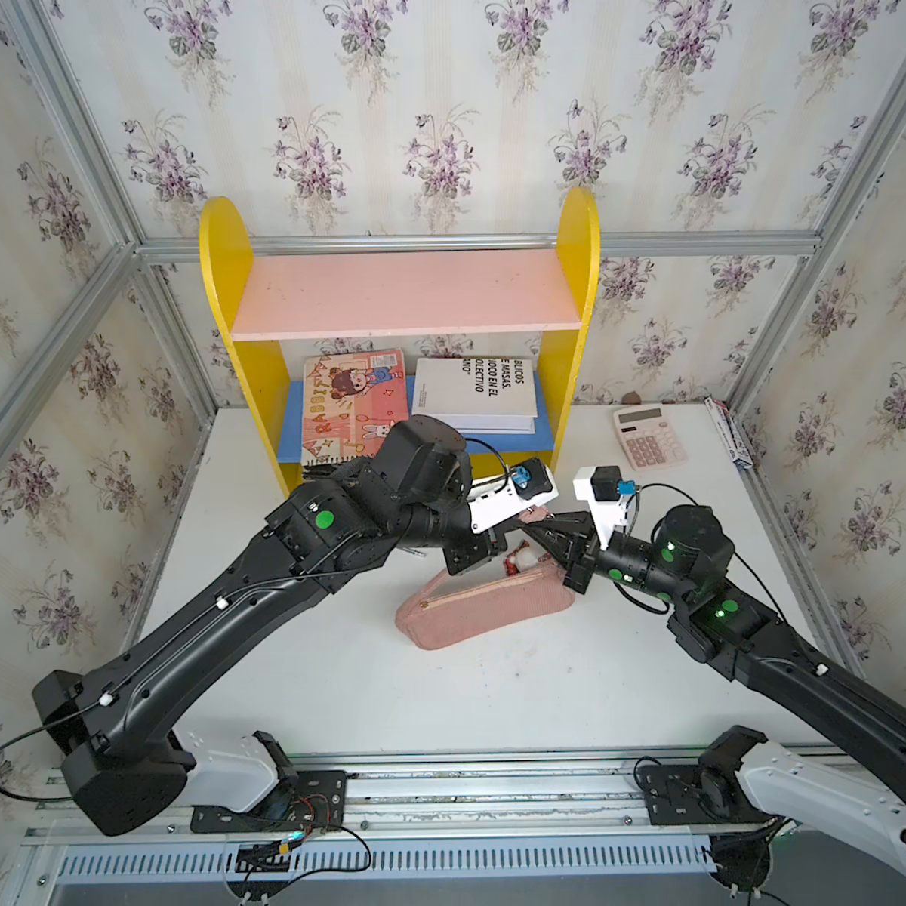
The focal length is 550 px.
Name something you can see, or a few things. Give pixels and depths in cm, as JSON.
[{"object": "blue white slim box", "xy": [728, 426], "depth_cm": 120.0}]
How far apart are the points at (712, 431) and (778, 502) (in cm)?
19.3
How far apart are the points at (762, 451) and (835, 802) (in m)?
0.802
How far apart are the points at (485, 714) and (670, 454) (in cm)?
62.9
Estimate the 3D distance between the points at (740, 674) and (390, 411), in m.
0.687
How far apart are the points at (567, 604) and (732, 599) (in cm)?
26.6
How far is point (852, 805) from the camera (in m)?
0.520
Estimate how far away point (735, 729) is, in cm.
69.9
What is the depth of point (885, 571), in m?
0.877
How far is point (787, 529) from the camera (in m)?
1.093
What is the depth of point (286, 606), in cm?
42.2
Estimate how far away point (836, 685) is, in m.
0.488
